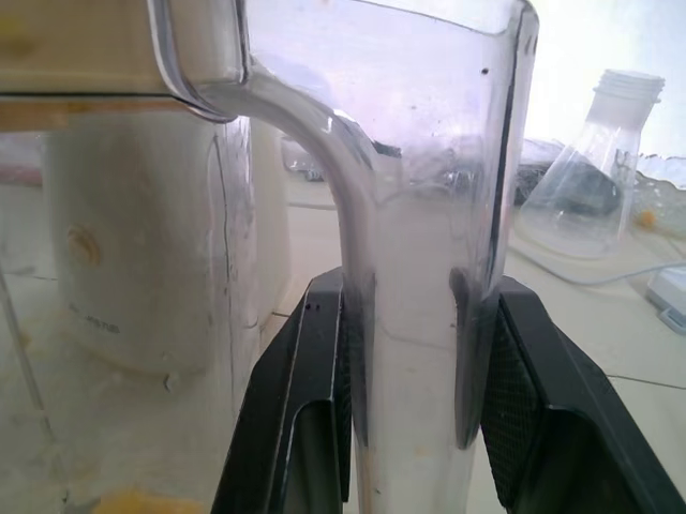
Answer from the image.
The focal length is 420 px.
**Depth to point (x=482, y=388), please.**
7.8 centimeters

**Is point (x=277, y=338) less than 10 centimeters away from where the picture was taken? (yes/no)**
yes

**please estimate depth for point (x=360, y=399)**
8.1 centimeters

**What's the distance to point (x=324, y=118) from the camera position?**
6.6 centimeters

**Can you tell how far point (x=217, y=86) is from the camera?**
6.7 centimeters

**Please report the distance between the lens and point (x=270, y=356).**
6.5 centimeters

